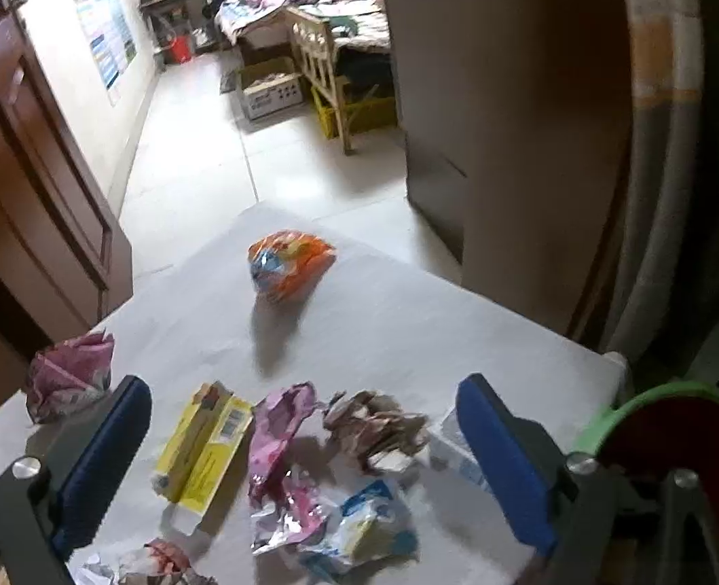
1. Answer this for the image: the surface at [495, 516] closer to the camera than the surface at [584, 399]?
yes
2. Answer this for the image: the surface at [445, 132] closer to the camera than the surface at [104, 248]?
yes
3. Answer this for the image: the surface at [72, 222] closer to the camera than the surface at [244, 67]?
yes
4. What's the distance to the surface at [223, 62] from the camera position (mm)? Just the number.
3092
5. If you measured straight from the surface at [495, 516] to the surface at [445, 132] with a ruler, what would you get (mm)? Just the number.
829
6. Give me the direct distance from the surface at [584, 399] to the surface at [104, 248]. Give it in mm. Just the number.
1220
